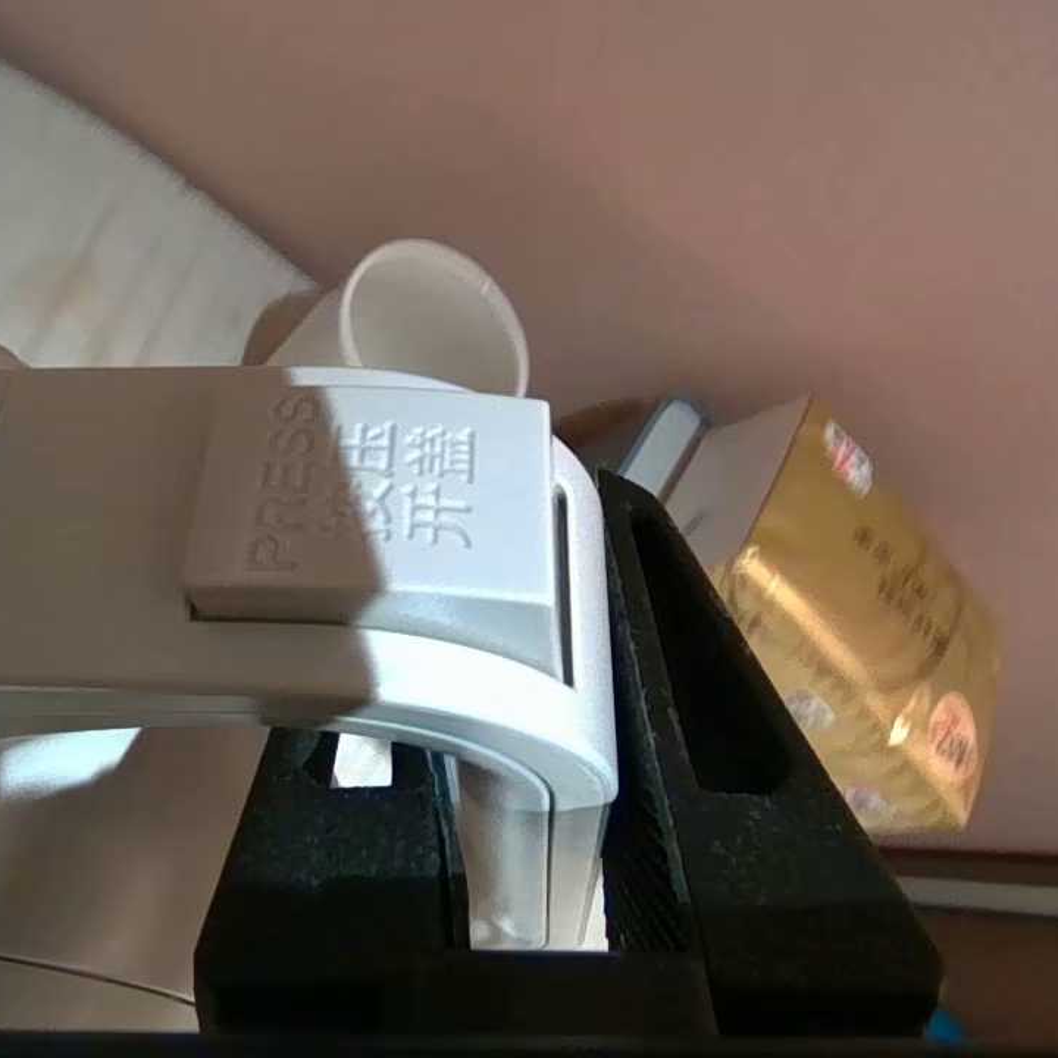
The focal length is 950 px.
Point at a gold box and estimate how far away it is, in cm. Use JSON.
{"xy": [850, 617], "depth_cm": 31.4}
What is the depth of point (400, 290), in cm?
33.1
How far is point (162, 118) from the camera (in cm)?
38.0
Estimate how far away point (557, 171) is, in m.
0.338
